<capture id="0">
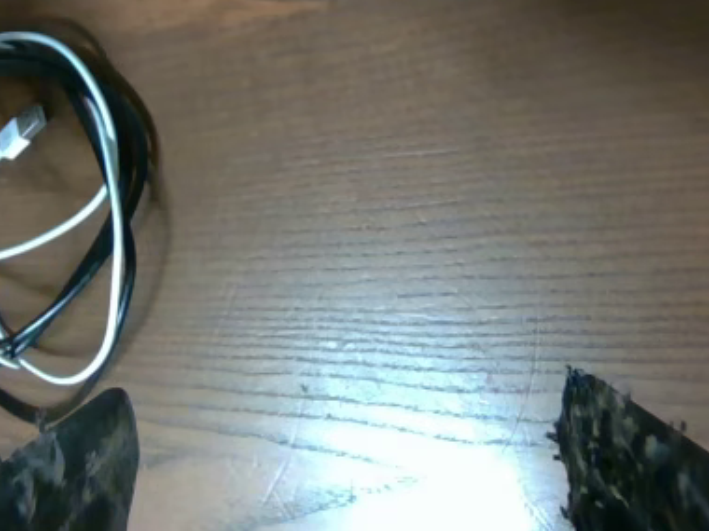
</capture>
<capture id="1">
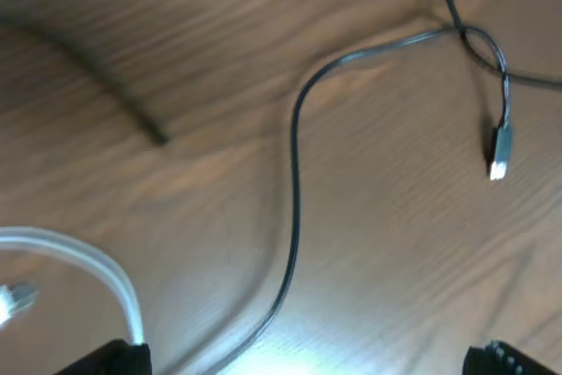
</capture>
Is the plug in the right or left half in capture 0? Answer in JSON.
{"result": "left"}
